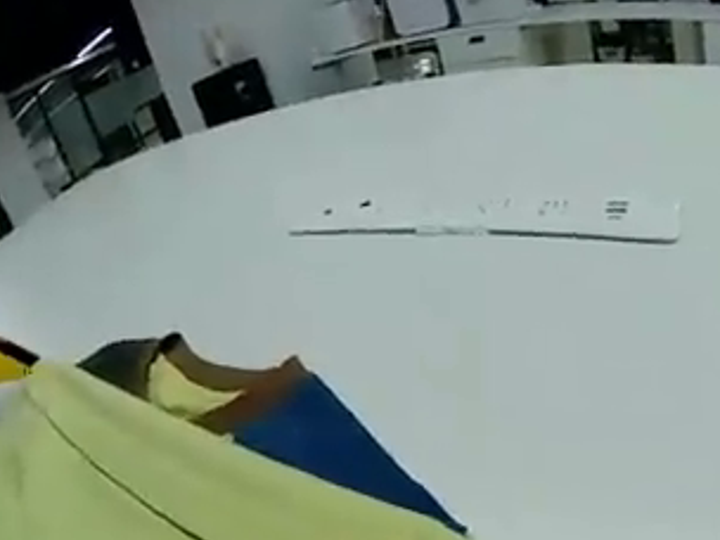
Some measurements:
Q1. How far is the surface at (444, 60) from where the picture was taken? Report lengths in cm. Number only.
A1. 213.3

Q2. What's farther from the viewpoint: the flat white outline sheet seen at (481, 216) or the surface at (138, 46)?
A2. surface at (138, 46)

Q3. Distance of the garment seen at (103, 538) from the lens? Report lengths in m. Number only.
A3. 0.181

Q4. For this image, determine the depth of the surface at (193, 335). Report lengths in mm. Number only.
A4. 324

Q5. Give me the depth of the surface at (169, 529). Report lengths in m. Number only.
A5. 0.174

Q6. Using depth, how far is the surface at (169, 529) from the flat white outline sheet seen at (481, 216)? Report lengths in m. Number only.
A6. 0.271

